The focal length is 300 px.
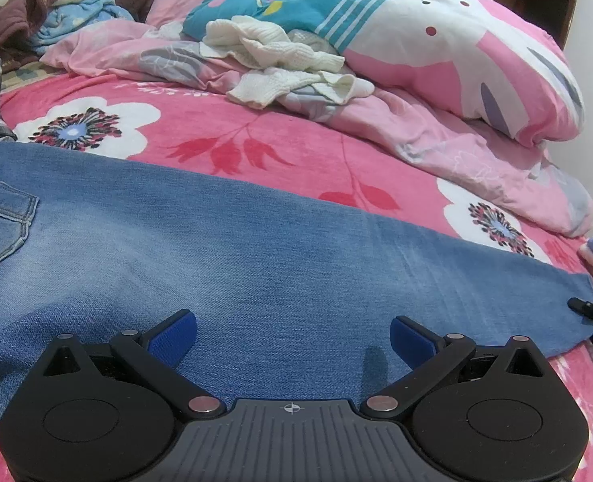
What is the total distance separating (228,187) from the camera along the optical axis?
0.228 metres

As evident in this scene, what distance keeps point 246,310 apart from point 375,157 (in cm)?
34.0

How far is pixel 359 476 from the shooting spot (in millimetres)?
40

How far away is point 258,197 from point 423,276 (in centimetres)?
14.0

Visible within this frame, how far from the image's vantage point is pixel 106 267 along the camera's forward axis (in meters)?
0.139

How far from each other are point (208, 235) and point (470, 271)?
22.9cm

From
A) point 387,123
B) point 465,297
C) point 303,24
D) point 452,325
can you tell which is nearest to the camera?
point 452,325

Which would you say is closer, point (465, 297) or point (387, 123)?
point (465, 297)

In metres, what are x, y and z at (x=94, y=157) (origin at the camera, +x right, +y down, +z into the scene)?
(-0.168, -0.071, 0.204)

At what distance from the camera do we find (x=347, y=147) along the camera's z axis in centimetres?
42.2

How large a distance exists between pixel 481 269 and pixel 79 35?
88.9 cm

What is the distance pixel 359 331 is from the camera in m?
0.166

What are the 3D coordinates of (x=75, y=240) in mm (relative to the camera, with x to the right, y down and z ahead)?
(-131, -1, 145)

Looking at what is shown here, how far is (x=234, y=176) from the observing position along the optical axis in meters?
0.288

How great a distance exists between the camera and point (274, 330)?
15.6 cm

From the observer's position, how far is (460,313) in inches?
7.74

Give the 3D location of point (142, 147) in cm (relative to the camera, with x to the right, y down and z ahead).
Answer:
(-16.6, -10.2, 28.6)

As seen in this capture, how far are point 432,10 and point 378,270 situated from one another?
0.579m

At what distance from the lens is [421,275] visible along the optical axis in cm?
21.7

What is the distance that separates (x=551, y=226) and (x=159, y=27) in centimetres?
113.0

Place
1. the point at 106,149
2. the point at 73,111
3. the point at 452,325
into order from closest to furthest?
1. the point at 452,325
2. the point at 106,149
3. the point at 73,111

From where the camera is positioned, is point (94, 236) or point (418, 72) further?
point (418, 72)

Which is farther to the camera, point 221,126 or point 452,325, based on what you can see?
point 221,126
